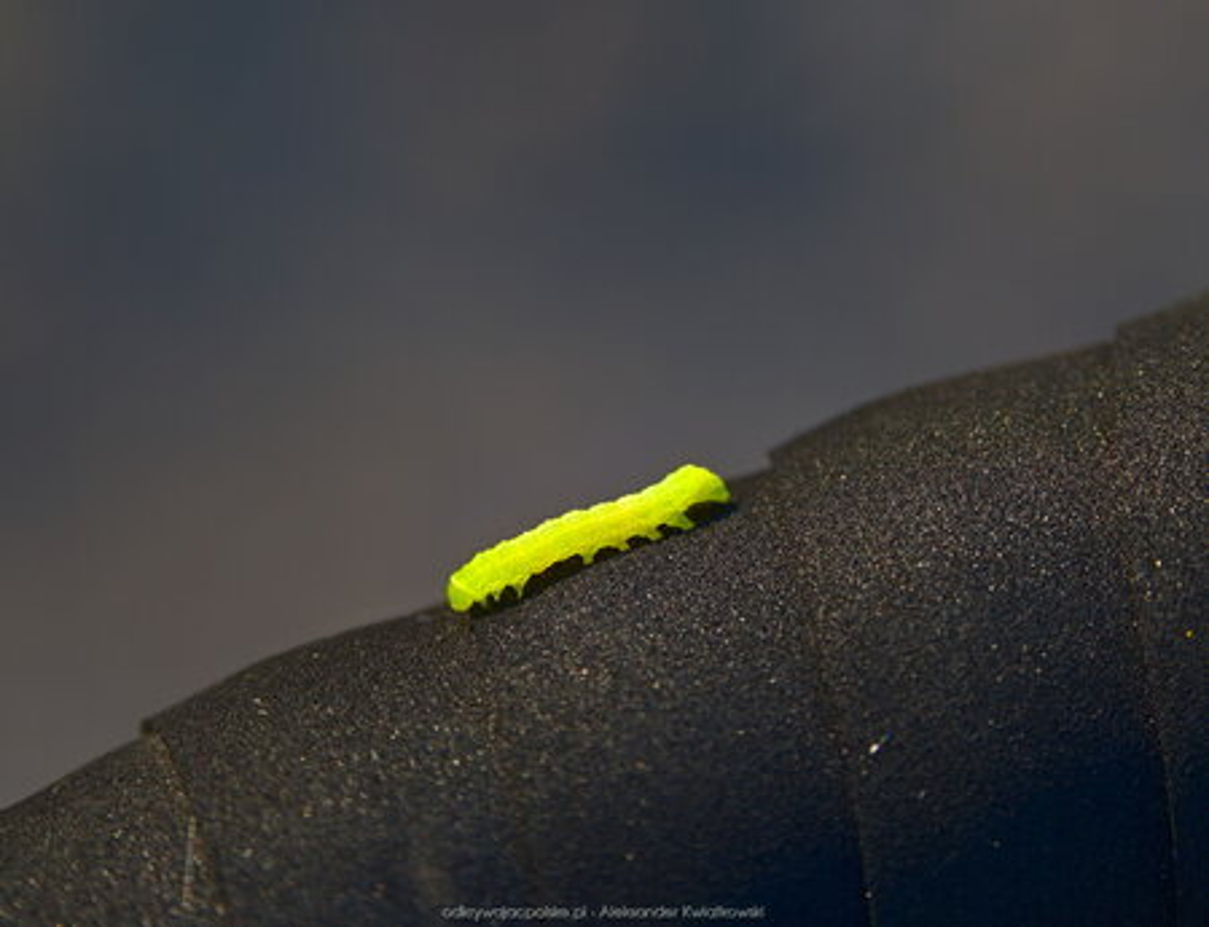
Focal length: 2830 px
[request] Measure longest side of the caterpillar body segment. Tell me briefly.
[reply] 1.4 cm end to end.
